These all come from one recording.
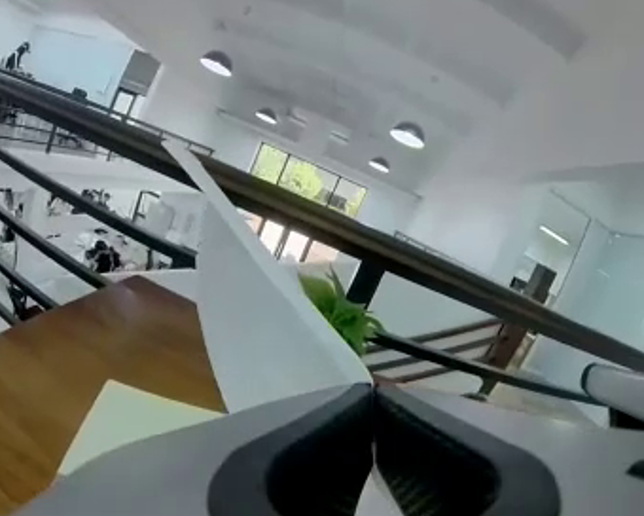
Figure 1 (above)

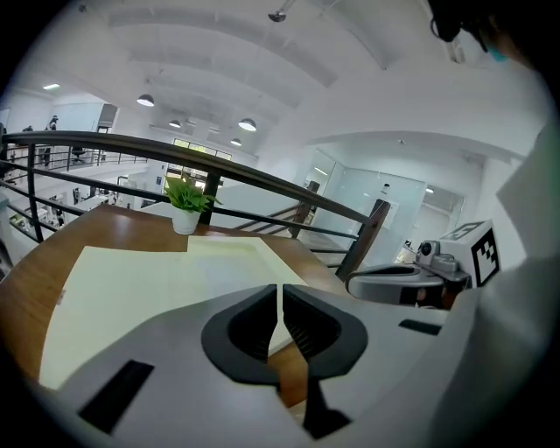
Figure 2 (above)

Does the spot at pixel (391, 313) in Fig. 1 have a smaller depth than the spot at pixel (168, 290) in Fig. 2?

no

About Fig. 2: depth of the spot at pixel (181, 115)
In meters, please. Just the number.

3.8

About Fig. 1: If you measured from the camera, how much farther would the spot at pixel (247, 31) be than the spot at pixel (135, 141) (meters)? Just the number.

3.6

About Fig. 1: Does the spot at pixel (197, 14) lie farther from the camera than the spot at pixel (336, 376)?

yes

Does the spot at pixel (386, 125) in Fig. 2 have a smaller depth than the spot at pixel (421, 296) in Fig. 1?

yes

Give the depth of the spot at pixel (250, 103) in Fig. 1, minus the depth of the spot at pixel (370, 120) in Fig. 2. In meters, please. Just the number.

4.5

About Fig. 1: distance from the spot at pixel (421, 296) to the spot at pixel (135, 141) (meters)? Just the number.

2.1

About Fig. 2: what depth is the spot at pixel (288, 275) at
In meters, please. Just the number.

0.3

